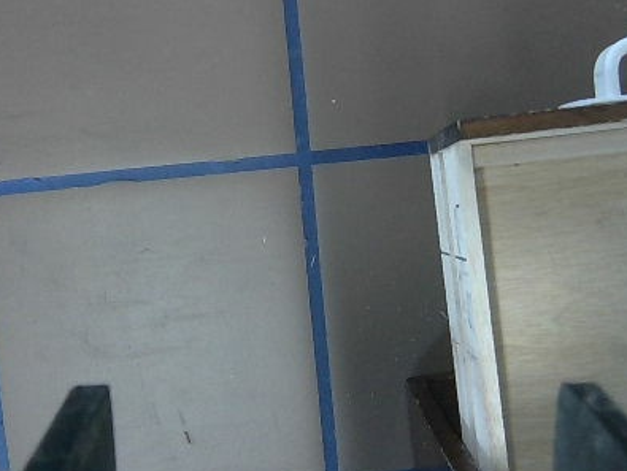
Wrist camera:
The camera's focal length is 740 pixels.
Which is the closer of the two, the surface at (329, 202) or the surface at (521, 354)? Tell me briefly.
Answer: That's the surface at (521, 354).
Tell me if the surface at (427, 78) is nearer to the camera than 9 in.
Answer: no
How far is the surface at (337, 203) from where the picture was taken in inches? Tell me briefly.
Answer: About 20.5 in from the camera.
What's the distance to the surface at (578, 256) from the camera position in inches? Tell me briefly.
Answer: The surface at (578, 256) sits about 16.1 in away.
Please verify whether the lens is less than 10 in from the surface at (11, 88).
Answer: no
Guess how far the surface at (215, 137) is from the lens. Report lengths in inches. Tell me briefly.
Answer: About 20.2 in from the camera.
